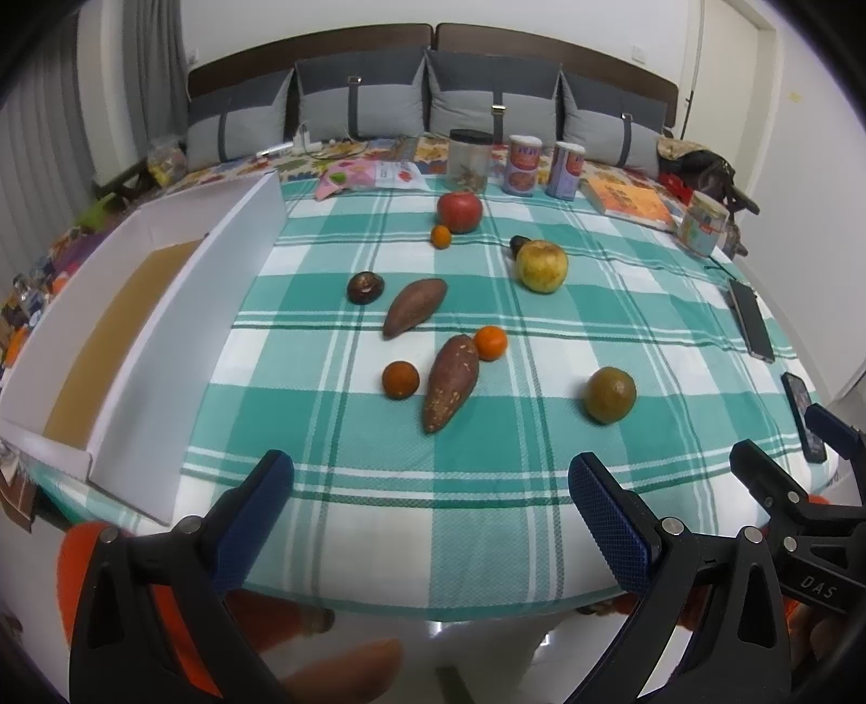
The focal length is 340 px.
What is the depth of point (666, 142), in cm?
102.1
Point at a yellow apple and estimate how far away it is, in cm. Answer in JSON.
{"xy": [542, 262], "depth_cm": 35.7}
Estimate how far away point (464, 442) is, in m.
0.261
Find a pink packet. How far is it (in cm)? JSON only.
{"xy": [350, 174], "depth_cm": 54.9}
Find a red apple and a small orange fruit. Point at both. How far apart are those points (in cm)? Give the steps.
Red apple: at (458, 208), depth ≈ 44.1 cm
Small orange fruit: at (491, 340), depth ≈ 30.5 cm
Offset across the image ≈ 19.6 cm
Depth offset = 44.1 − 30.5 = 13.6 cm
Straight-line distance = √(offset across the image² + depth offset²) = √(19.6² + 13.6²) = 23.9 cm
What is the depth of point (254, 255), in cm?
38.9
